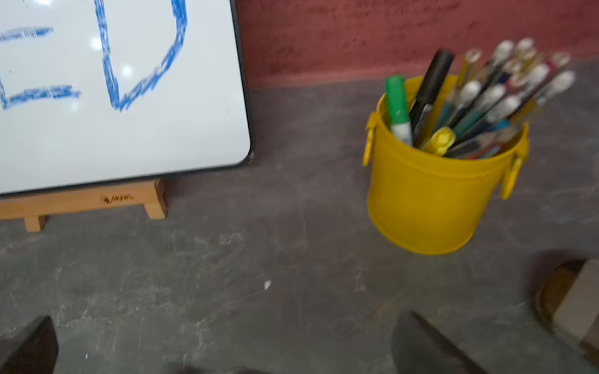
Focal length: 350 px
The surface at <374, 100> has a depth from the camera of 47.5 cm.
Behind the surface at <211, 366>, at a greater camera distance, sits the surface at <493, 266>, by 5.1 cm.
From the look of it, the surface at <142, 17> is 27.7 cm from the camera.
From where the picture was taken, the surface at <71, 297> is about 32.0 cm away.
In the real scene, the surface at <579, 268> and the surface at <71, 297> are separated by 42.3 cm, point to point.
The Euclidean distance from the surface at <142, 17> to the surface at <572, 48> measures 54.2 cm.
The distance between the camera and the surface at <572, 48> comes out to 52.3 cm.
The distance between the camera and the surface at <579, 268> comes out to 30.8 cm.
